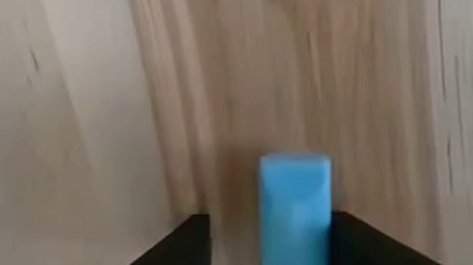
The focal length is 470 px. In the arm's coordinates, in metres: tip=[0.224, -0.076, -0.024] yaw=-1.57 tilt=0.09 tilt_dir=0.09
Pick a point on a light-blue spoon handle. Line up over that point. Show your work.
Light-blue spoon handle: at (296, 203)
Going straight down, the gripper lands at: (275, 231)
Error right in the image ≈ 0.002 m
Error up in the image ≈ 0.015 m
Image right, in the arm's axes = (cos(yaw), sin(yaw)) = (cos(-1.57), sin(-1.57)) = (0.001, -1.000)
Image up, in the arm's axes = (-sin(yaw), cos(yaw)) = (1.000, 0.001)
Move = error right · image right + error up · image up = 0.002 · (0.001, -1.000) + 0.015 · (1.000, 0.001) = (0.015, -0.002) m
Target = tip + move = (0.224, -0.076) + (0.015, -0.002) = (0.239, -0.078) m
Distance to move = √(0.015² + (-0.002)²) = 0.015 m
Lined up before the move (within 0.02 m)? 0.015 < 0.02, so yes
